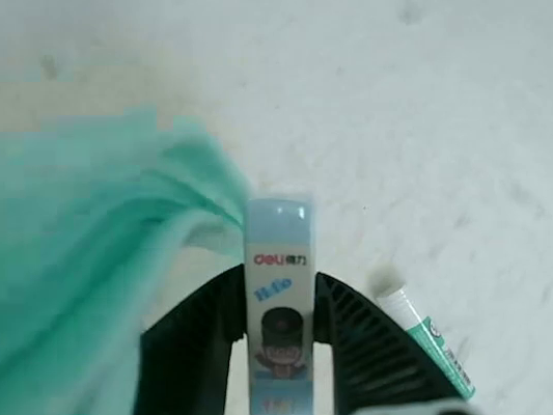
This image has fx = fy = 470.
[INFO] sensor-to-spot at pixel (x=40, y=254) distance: 0.243 m
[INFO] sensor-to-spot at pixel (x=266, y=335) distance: 0.126 m
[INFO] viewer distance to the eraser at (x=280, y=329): 0.125 m
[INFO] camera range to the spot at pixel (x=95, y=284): 0.243 m
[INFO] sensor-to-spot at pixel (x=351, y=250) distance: 0.278 m
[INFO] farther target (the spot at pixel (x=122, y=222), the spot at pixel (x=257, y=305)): The spot at pixel (x=122, y=222)
